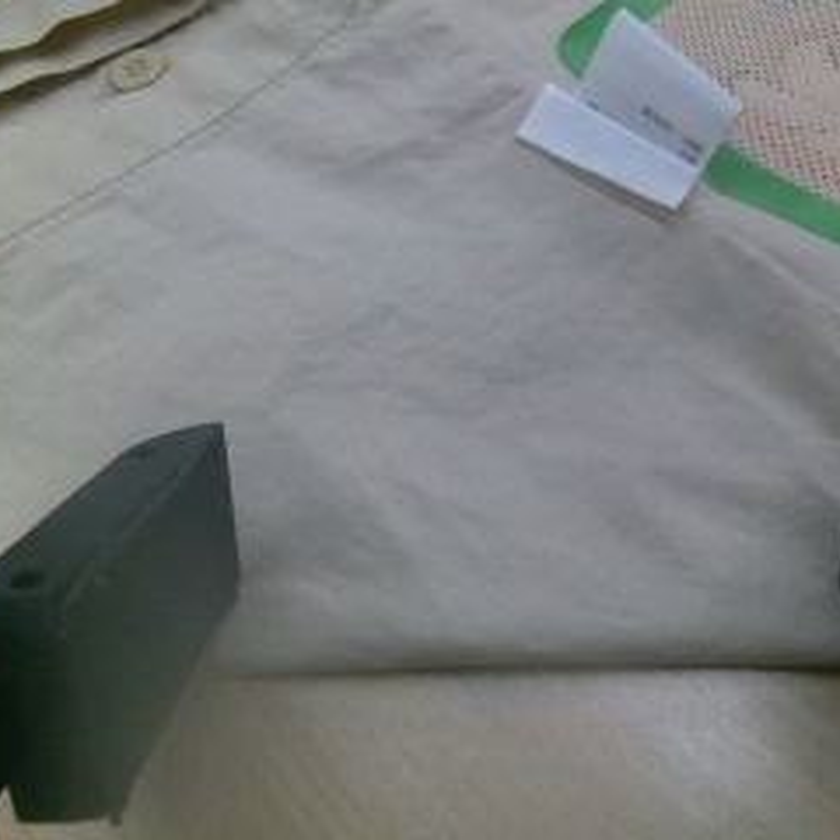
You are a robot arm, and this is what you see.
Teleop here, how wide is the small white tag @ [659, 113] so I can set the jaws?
That'd be about 2.5 cm.
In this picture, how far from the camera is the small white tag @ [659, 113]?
Around 12.1 cm.
